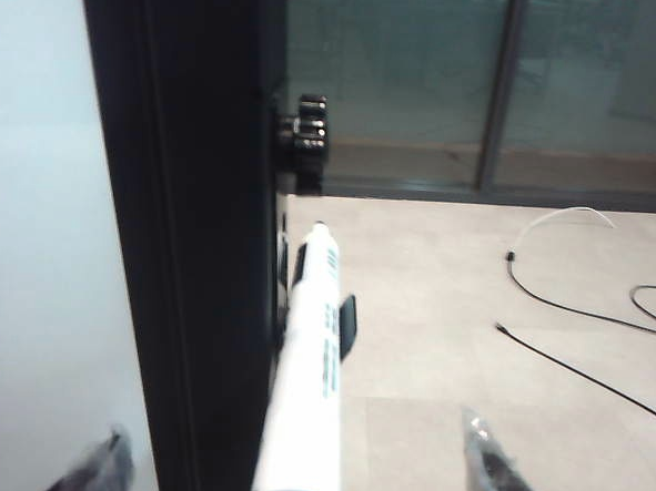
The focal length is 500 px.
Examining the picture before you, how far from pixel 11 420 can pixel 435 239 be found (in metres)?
1.860

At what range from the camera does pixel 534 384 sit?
1283 mm

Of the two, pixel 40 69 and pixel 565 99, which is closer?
pixel 40 69

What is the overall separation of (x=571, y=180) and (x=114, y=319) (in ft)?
7.753

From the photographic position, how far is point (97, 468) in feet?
0.291

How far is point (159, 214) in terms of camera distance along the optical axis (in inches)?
4.24

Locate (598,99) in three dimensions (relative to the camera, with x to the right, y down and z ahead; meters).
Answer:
(1.094, -0.592, 2.015)

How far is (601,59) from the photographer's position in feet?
6.362

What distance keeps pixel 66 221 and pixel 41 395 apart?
0.058 metres

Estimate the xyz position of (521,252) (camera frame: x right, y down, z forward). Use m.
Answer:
(0.735, 0.025, 1.902)

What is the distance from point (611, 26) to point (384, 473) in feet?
5.964

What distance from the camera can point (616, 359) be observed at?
4.544 ft

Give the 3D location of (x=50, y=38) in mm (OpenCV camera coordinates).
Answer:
(-53, -40, 99)

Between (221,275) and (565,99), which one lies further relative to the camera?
(565,99)

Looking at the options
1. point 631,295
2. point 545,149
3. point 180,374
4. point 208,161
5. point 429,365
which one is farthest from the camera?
point 545,149

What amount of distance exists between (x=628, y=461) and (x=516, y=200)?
4.345 ft

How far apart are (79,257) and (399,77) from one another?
1.992 metres

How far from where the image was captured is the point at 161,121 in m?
0.093

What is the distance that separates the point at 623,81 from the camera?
1.978 m

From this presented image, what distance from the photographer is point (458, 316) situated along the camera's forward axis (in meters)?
1.517

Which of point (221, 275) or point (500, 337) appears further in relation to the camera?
point (500, 337)

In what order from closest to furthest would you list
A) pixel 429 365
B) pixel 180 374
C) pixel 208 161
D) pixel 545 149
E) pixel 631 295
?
pixel 208 161, pixel 180 374, pixel 429 365, pixel 631 295, pixel 545 149

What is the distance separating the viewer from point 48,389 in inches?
5.63
